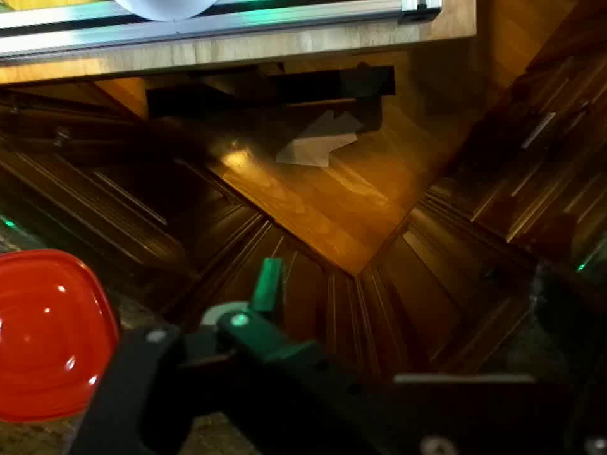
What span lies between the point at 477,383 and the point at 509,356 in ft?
1.141

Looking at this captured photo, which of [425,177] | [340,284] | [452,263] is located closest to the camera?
[452,263]

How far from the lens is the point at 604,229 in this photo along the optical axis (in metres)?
0.365

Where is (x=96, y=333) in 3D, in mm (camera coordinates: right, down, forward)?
(-185, 95, 422)

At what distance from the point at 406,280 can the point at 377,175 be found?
0.440 metres

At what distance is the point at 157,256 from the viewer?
58.2cm

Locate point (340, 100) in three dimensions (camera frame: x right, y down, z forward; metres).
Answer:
(0.093, -0.318, 1.156)

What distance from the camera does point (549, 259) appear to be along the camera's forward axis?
1.366 feet

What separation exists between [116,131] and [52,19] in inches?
21.91

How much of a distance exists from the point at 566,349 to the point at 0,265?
1.456 feet

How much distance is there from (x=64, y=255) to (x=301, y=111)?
2.790ft

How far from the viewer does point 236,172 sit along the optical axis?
1.221 metres

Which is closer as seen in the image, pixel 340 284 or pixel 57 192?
pixel 57 192

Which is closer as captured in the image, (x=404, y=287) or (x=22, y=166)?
(x=22, y=166)

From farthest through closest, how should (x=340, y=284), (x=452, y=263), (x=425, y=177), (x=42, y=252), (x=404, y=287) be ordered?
(x=425, y=177)
(x=340, y=284)
(x=404, y=287)
(x=452, y=263)
(x=42, y=252)

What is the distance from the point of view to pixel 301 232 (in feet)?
4.045

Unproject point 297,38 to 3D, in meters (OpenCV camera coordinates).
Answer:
(-0.006, -0.185, 0.455)

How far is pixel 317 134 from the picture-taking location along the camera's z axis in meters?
1.182

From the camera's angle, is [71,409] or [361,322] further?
[361,322]

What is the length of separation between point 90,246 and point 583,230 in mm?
476

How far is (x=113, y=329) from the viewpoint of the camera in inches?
16.64

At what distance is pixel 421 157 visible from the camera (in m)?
1.161

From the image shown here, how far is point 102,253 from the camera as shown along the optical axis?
1.646ft
